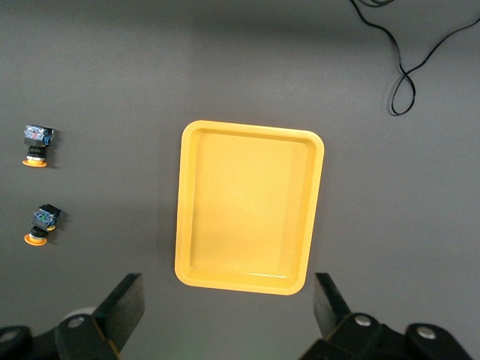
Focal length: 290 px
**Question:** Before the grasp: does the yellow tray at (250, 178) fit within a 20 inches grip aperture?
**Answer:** Yes

